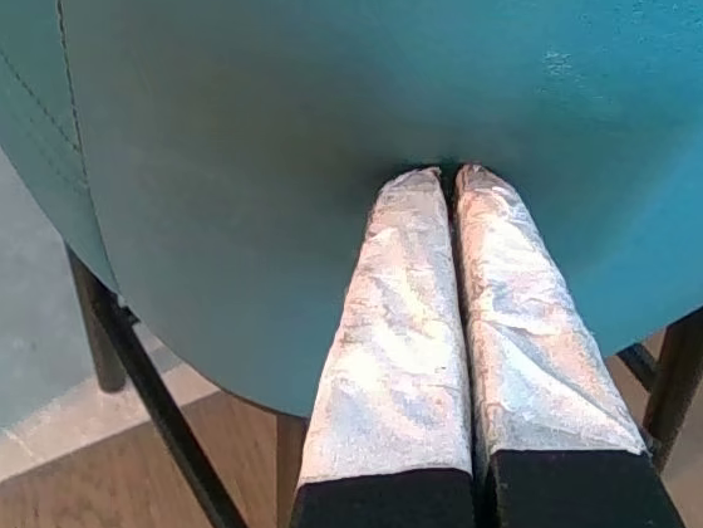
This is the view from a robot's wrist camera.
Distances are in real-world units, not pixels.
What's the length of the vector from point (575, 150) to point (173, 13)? About 0.071 meters.
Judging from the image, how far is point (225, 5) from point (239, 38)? About 0.006 meters.
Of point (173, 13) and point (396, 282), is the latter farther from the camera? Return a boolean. False
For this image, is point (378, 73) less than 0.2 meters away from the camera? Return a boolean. True
